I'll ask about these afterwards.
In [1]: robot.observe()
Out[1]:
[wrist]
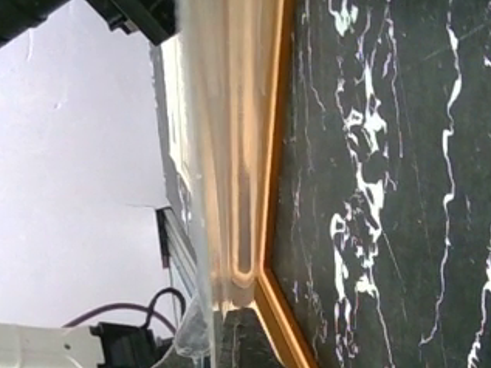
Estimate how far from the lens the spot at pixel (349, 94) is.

32.1 cm

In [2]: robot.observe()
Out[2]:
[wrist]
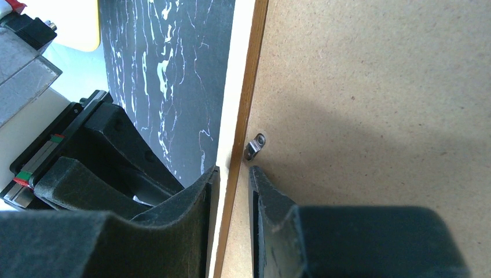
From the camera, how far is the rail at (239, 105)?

14.0 cm

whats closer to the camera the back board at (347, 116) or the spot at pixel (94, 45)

the back board at (347, 116)

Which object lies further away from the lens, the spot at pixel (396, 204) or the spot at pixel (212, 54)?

the spot at pixel (212, 54)

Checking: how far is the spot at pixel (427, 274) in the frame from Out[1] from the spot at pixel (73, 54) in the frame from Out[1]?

72.2 cm

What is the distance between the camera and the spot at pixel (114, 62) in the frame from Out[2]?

39.9 cm

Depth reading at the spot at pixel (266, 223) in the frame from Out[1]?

47.1 cm

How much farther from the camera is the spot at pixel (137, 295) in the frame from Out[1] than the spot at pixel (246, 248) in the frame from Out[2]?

85.6 cm

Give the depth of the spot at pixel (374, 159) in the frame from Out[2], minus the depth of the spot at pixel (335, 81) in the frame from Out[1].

-23.9 cm

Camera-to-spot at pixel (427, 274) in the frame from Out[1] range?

27.3 cm

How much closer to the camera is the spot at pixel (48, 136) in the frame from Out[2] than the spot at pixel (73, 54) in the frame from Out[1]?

76.2 cm

